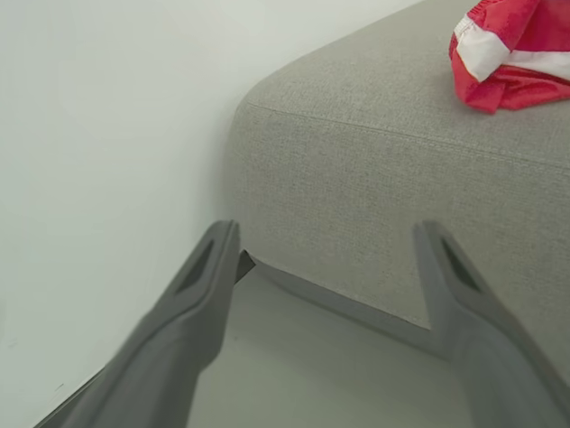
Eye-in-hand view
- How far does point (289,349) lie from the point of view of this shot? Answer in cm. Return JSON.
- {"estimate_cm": 61.8}
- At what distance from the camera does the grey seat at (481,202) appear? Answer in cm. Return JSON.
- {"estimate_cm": 37.2}
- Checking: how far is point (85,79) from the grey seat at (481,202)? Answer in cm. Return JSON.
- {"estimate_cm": 38.8}
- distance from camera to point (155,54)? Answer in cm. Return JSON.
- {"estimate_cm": 48.5}
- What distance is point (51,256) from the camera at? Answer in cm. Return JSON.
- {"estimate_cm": 47.5}
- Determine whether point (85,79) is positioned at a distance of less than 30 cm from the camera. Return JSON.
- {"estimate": false}
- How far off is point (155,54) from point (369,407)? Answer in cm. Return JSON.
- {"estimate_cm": 47.2}
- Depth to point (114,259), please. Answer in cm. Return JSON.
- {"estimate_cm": 53.9}
